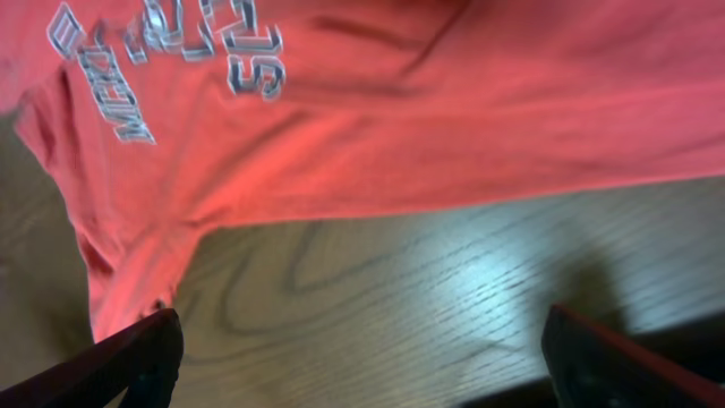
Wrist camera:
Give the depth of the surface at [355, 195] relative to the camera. I'd estimate 10.5 inches.
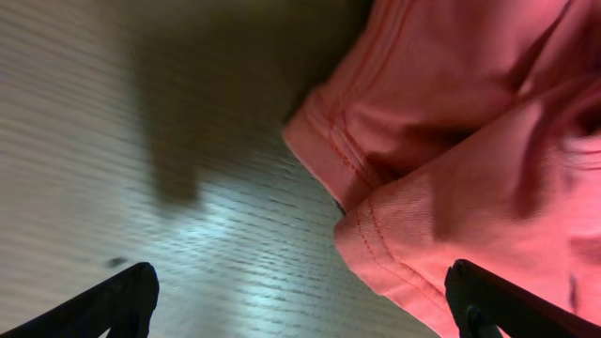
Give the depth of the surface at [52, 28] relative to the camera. I'd estimate 3.8 inches.
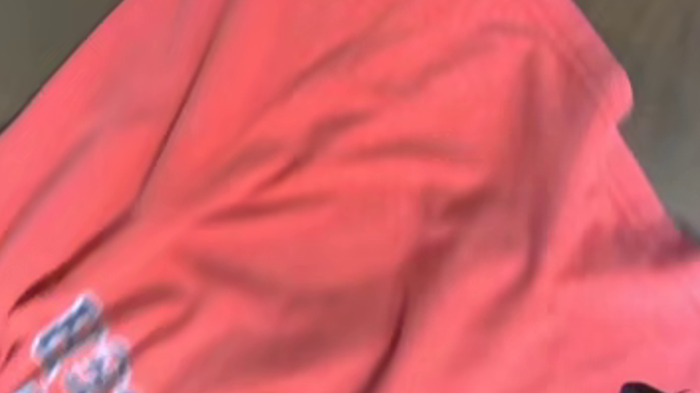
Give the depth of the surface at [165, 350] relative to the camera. I'd estimate 15.2 inches.
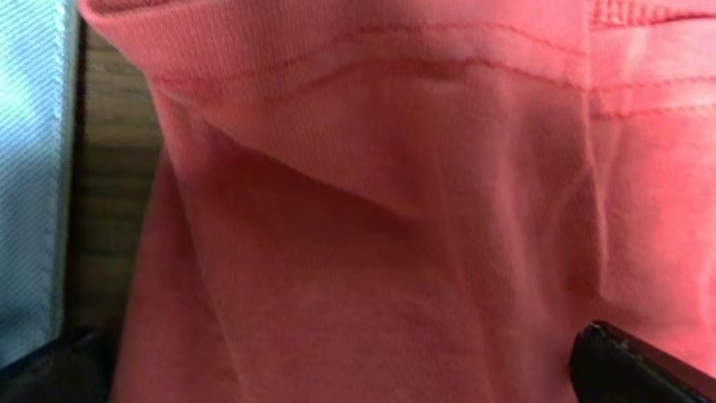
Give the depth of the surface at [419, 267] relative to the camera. I'd estimate 3.9 inches.
